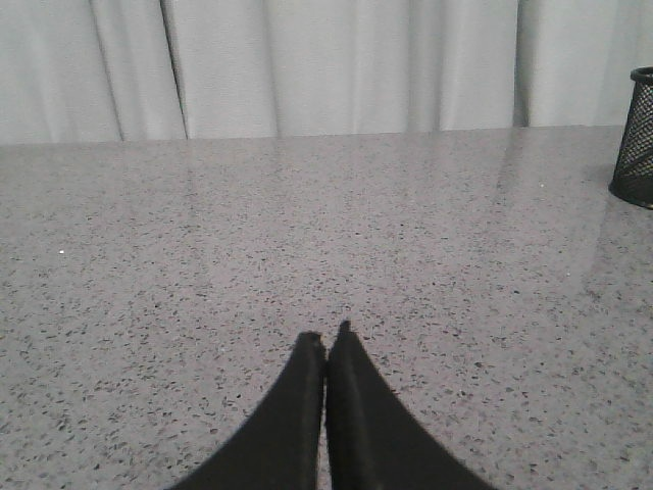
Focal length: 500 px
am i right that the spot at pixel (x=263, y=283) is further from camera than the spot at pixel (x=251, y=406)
Yes
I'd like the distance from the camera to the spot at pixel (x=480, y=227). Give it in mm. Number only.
372
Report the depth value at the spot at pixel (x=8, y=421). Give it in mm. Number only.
206
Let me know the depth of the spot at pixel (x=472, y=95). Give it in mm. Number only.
603
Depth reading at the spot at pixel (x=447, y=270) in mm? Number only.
314
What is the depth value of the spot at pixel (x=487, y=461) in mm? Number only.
188
